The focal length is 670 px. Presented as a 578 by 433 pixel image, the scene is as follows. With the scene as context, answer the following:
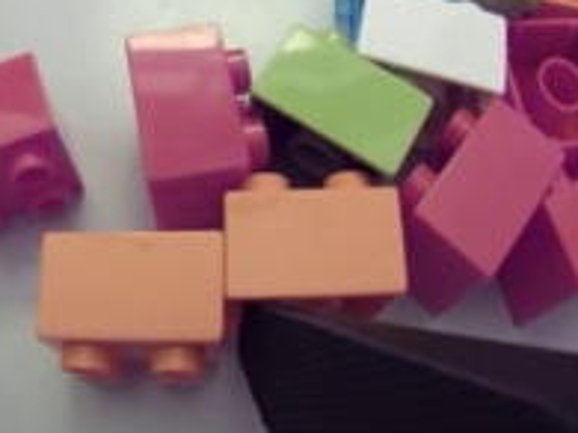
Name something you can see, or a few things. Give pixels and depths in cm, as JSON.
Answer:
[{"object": "orange brick", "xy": [131, 301], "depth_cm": 10.9}]

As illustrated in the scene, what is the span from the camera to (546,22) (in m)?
0.15

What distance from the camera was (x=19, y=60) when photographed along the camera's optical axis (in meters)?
0.12

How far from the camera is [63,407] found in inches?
5.16

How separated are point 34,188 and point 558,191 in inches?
4.10

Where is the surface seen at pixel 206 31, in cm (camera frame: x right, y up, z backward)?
(-1.5, 3.6, -12.8)

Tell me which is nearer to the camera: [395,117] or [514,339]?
[395,117]

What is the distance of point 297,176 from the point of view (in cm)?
13.6

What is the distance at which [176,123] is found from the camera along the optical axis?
0.396 ft

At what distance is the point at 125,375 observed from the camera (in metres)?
0.14

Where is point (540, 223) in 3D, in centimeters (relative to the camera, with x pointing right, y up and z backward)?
(5.0, -0.3, -12.6)

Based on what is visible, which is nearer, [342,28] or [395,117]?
[395,117]

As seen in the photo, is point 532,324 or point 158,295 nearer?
point 158,295

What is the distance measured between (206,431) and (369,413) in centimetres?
6.2

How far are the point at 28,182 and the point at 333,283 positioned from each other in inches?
2.43

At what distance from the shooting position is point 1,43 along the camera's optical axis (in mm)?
159

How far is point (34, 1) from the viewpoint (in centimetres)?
16.4

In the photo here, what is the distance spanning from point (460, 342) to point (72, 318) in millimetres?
63
